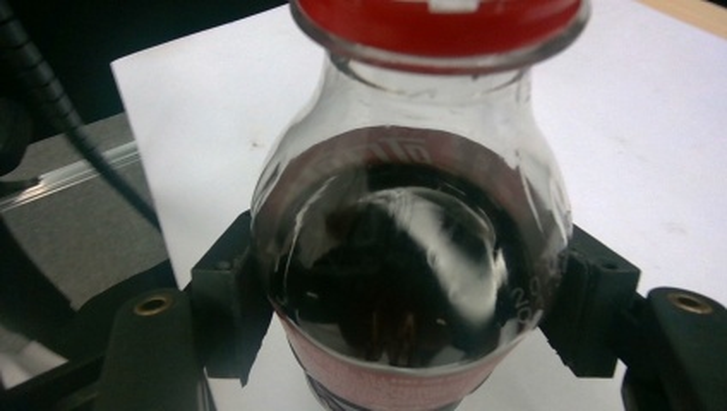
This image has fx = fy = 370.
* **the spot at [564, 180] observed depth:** 0.252 meters.
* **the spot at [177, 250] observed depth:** 0.244 meters.
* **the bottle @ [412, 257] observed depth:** 0.065 meters.
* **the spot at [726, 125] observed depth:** 0.272 meters.
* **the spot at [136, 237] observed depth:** 1.077 meters.
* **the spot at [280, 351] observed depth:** 0.200 meters.
